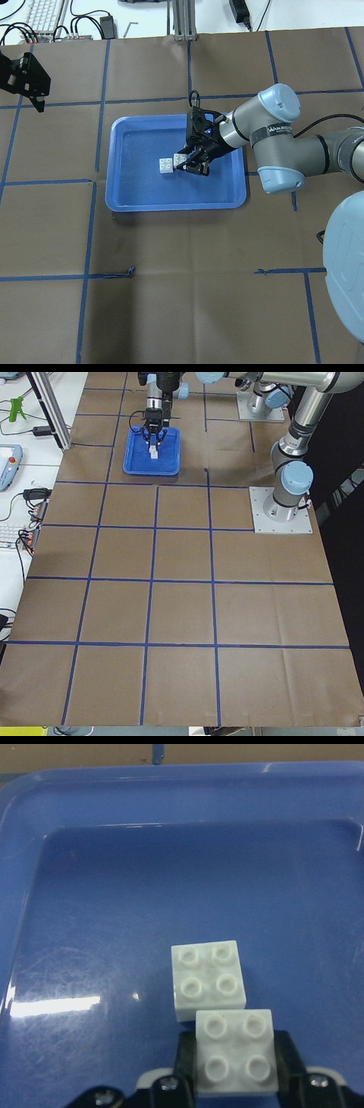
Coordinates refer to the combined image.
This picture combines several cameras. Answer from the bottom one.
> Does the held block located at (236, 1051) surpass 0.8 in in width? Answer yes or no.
Yes
